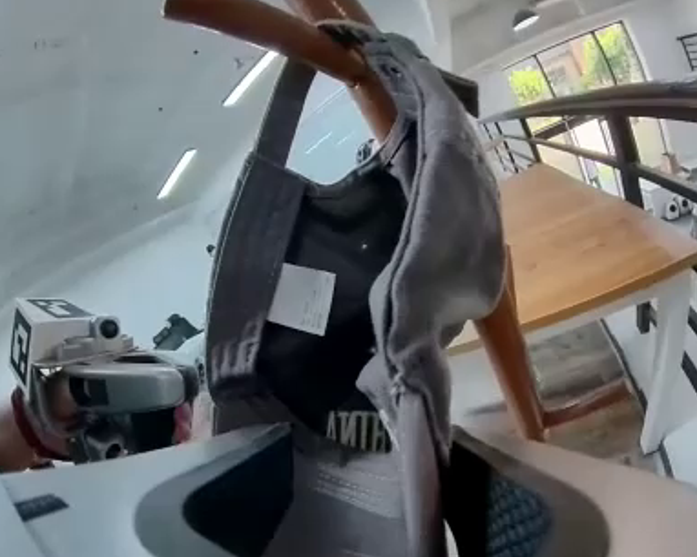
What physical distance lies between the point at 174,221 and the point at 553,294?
5.317 m

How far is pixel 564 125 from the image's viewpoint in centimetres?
430.8

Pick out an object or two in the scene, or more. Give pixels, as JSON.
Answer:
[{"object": "cap", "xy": [382, 294]}]

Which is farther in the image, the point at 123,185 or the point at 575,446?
the point at 123,185

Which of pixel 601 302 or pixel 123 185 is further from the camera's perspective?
pixel 123 185

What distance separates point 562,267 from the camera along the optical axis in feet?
1.369

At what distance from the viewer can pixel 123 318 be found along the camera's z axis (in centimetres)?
351.7

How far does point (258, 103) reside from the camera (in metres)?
3.454

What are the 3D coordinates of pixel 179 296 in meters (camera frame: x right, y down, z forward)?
(-2.870, 0.274, 4.286)

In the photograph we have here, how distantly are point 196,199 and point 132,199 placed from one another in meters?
1.137

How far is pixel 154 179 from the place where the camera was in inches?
156.38

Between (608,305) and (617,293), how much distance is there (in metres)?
0.024

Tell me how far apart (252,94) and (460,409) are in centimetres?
432.7

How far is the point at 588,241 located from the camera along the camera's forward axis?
1.407 feet

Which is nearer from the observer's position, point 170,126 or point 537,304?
point 537,304

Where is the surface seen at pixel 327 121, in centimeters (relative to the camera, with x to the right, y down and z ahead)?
(-31.5, -225.3, 369.4)

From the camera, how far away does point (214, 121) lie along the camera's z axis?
3.668 m

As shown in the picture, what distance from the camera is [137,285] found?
12.395 feet
